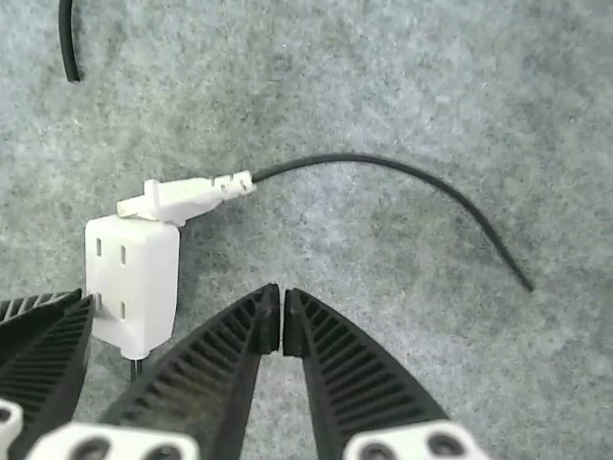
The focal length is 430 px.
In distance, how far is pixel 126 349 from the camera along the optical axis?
0.162 meters

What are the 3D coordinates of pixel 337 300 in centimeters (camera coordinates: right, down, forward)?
(0.9, 2.9, 18.0)

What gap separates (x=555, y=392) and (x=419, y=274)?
0.248 feet

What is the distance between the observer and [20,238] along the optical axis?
0.595ft

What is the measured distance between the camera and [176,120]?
176 millimetres

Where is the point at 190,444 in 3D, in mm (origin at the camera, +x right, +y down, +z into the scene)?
(-21, 35, 71)

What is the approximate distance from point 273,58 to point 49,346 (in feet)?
0.422

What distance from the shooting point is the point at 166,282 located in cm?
16.4

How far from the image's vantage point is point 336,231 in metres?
0.177

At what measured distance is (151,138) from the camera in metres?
0.177

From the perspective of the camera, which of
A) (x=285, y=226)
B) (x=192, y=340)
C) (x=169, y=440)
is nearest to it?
(x=169, y=440)

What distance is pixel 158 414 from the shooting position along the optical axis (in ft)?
0.263

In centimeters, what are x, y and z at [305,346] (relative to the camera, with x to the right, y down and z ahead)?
(-0.3, 2.9, 10.9)

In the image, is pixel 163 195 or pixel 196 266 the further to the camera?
pixel 196 266

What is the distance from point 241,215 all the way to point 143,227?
0.039m

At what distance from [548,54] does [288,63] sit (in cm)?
10.2

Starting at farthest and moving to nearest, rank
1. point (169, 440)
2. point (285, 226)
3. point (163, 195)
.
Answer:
point (285, 226) > point (163, 195) > point (169, 440)

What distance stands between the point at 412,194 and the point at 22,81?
166mm

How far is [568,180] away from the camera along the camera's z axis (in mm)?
173

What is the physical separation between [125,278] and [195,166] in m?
0.052

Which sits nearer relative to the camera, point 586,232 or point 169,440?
point 169,440

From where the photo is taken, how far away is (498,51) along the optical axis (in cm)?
17.0

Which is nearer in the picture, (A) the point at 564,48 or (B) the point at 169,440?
(B) the point at 169,440
